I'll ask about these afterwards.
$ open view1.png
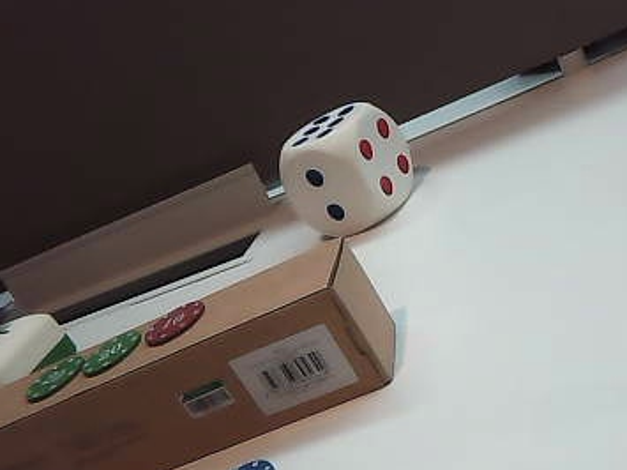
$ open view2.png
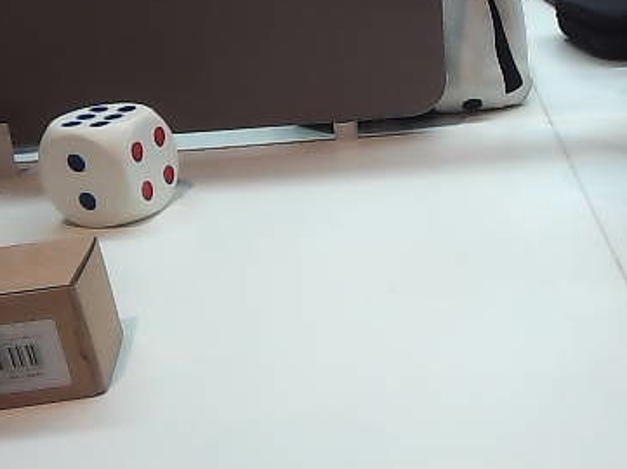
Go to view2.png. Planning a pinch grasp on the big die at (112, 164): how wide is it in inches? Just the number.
4
